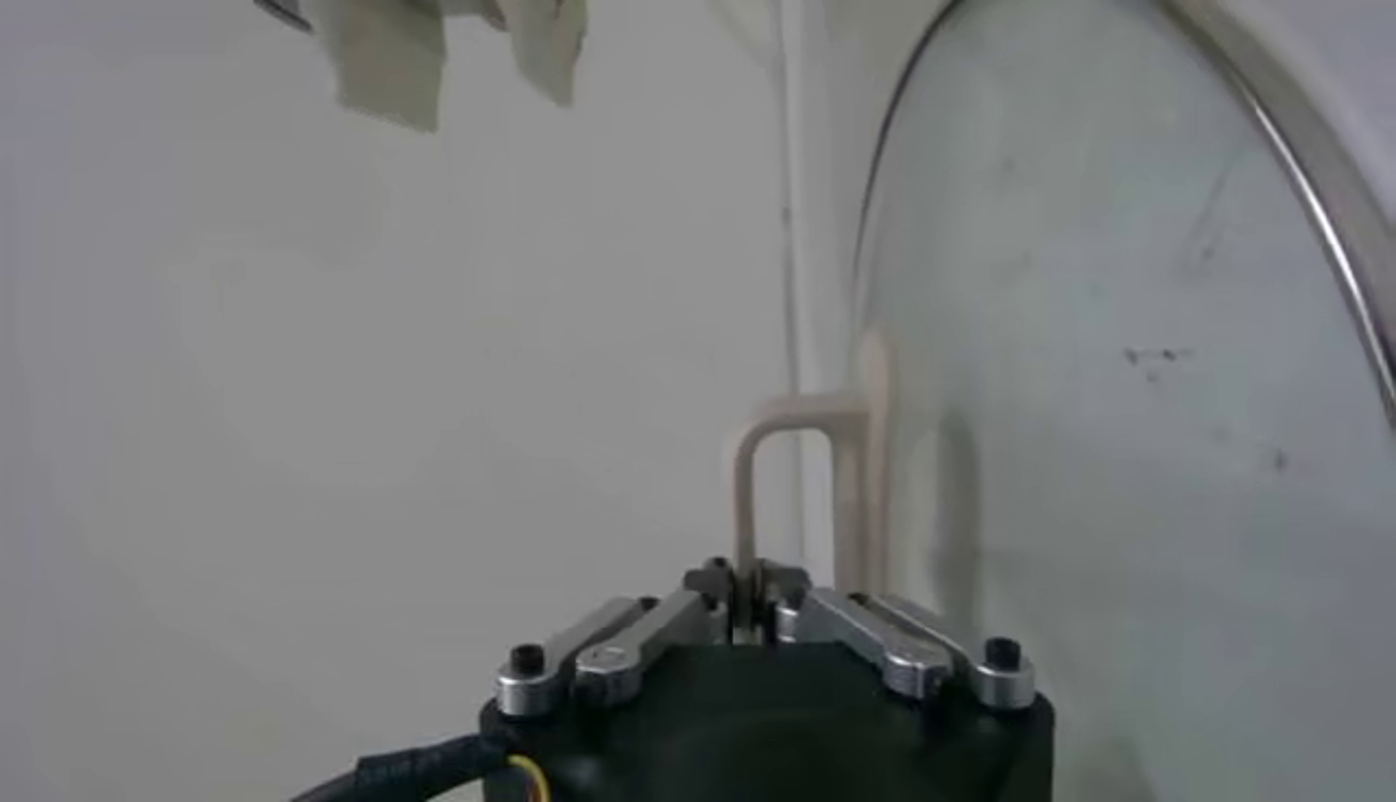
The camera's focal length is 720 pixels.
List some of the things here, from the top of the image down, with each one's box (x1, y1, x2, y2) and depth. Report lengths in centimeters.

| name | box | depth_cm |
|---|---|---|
| round metal-rimmed panel | [862, 0, 1396, 800] | 13.1 |
| beige cloth | [303, 0, 587, 131] | 25.0 |
| round metal-rimmed panel | [853, 0, 1396, 427] | 8.9 |

